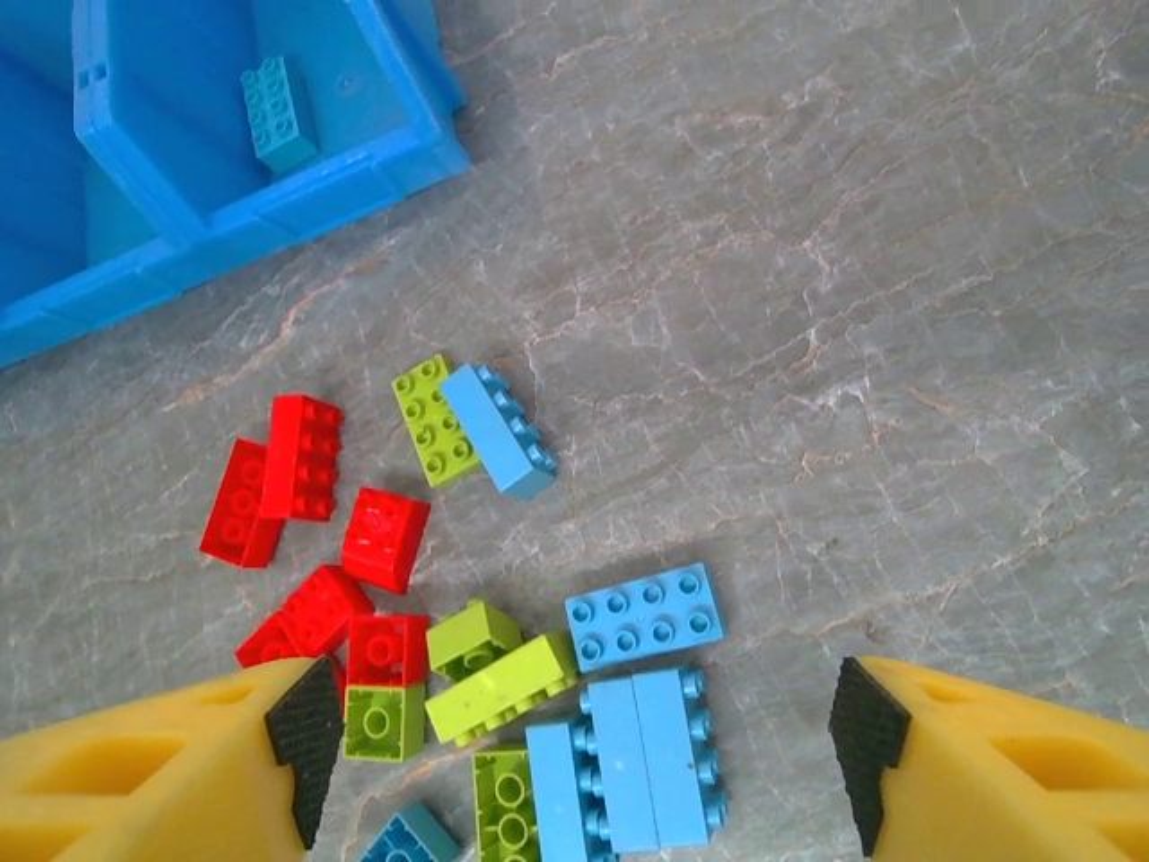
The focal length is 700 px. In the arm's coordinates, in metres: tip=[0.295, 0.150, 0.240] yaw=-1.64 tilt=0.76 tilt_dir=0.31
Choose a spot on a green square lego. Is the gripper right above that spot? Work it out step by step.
Green square lego: pixel (385, 731)
Spot straight below the gripper: (757, 625)
Offset right in the picture: about -0.166 m
Offset up in the picture: about -0.048 m
Picture right, in the arm's axes = (cos(yaw), sin(yaw)) = (cos(-1.64), sin(-1.64)) = (-0.069, -0.998)
Picture up, in the arm's axes = (-sin(yaw), cos(yaw)) = (0.998, -0.069)
Move = offset right * picture right + offset up * picture up = -0.166 * (-0.069, -0.998) + (-0.048) * (0.998, -0.069) = (-0.036, 0.169) m
New position = tip + move = (0.295, 0.150) + (-0.036, 0.169) = (0.259, 0.319) m
Distance to move = sqrt((-0.036)^2 + 0.169^2) = 0.173 m
Lined up (within 0.02 m)? 0.173 >= 0.02, so no
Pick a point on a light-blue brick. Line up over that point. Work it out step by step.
Light-blue brick: pixel (521, 467)
Spot straight below the gripper: (757, 625)
Offset right in the picture: about -0.096 m
Offset up in the picture: about 0.070 m
Picture right, in the arm's axes = (cos(yaw), sin(yaw)) = (cos(-1.64), sin(-1.64)) = (-0.069, -0.998)
Picture up, in the arm's axes = (-sin(yaw), cos(yaw)) = (0.998, -0.069)
Move = offset right * picture right + offset up * picture up = -0.096 * (-0.069, -0.998) + 0.070 * (0.998, -0.069) = (0.076, 0.091) m
New position = tip + move = (0.295, 0.150) + (0.076, 0.091) = (0.371, 0.241) m
Distance to move = sqrt(0.076^2 + 0.091^2) = 0.119 m
Lined up to begin with (within 0.02 m)? 0.119 >= 0.02, so no
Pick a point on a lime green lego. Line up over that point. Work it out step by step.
Lime green lego: pixel (444, 449)
Spot straight below the gripper: (757, 625)
Offset right in the picture: about -0.147 m
Offset up in the picture: about 0.085 m
Picture right, in the arm's axes = (cos(yaw), sin(yaw)) = (cos(-1.64), sin(-1.64)) = (-0.069, -0.998)
Picture up, in the arm's axes = (-sin(yaw), cos(yaw)) = (0.998, -0.069)
Move = offset right * picture right + offset up * picture up = -0.147 * (-0.069, -0.998) + 0.085 * (0.998, -0.069) = (0.095, 0.141) m
New position = tip + move = (0.295, 0.150) + (0.095, 0.141) = (0.390, 0.291) m
Distance to move = sqrt(0.095^2 + 0.141^2) = 0.170 m
Lined up to begin with (within 0.02 m)? 0.170 >= 0.02, so no
